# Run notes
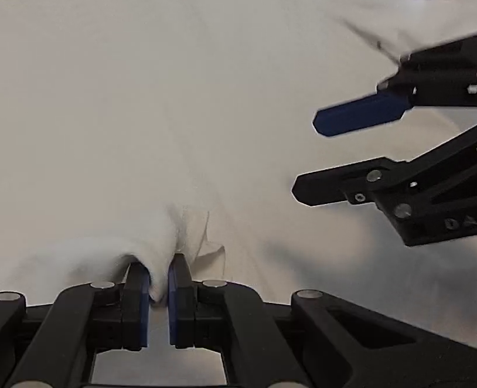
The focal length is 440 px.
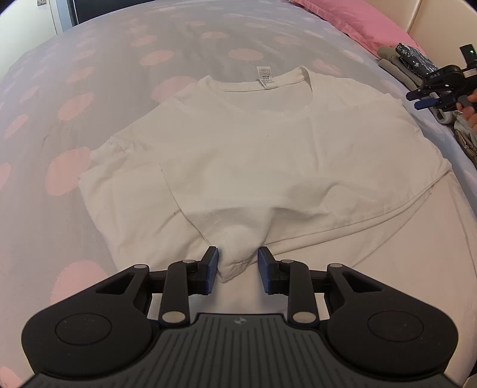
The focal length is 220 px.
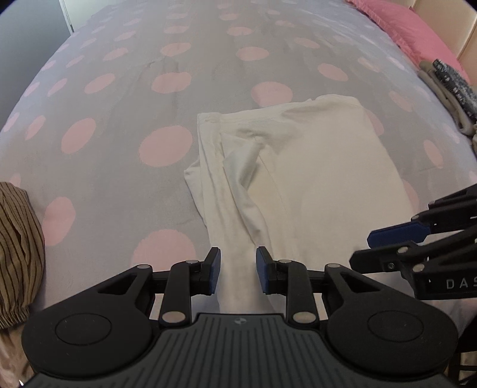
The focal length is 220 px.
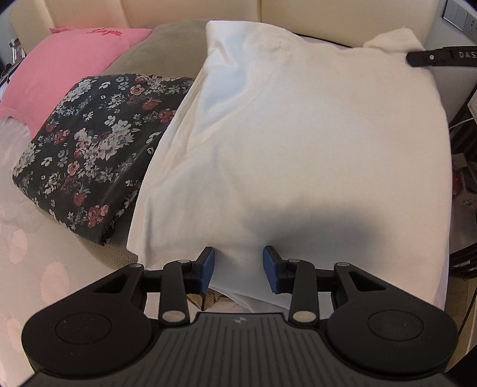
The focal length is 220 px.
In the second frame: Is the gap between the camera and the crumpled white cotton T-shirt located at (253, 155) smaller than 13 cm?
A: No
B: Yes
A
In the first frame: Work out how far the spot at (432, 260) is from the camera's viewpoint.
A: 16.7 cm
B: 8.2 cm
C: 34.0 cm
C
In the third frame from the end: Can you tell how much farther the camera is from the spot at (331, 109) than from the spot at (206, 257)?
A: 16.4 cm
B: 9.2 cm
A
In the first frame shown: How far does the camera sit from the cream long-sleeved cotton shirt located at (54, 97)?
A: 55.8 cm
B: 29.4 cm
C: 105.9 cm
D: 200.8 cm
B
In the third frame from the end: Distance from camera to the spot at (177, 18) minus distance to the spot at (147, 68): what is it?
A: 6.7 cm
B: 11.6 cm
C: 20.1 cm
C
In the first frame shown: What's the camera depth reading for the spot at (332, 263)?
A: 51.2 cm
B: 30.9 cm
B
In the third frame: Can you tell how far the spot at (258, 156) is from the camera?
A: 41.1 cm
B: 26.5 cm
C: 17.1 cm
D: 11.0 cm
B
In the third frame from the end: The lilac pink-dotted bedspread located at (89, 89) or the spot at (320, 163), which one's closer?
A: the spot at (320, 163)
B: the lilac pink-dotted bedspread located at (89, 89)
A
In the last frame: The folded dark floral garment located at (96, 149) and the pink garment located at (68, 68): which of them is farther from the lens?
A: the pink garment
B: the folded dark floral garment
A
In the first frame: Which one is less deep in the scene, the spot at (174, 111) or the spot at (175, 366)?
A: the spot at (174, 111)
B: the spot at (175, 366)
B
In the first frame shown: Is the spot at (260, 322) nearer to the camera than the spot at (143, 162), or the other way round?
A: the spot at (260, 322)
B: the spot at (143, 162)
A
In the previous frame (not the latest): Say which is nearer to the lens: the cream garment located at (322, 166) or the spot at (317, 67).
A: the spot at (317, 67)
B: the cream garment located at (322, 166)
B
